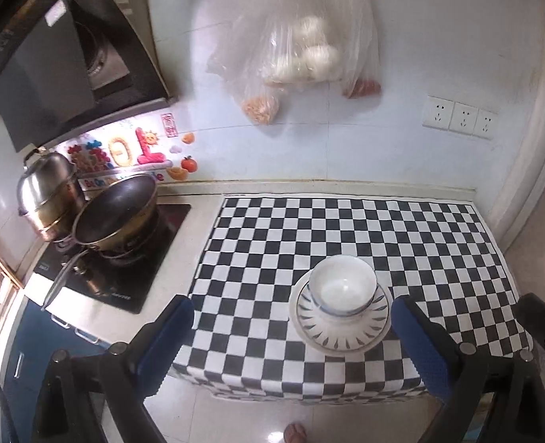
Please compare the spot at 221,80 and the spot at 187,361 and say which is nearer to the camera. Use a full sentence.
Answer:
Weighing the spot at 221,80 against the spot at 187,361 for camera distance, the nearer is the spot at 187,361.
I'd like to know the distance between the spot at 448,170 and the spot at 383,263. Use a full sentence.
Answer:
The real-world distance between the spot at 448,170 and the spot at 383,263 is approximately 0.382m.
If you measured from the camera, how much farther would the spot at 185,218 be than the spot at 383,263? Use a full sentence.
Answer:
The range offset of the spot at 185,218 beyond the spot at 383,263 is 0.201m.
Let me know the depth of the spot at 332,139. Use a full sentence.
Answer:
In camera coordinates, the spot at 332,139 has a depth of 0.610m.
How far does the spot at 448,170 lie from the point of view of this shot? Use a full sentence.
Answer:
The range from the camera to the spot at 448,170 is 0.590m.
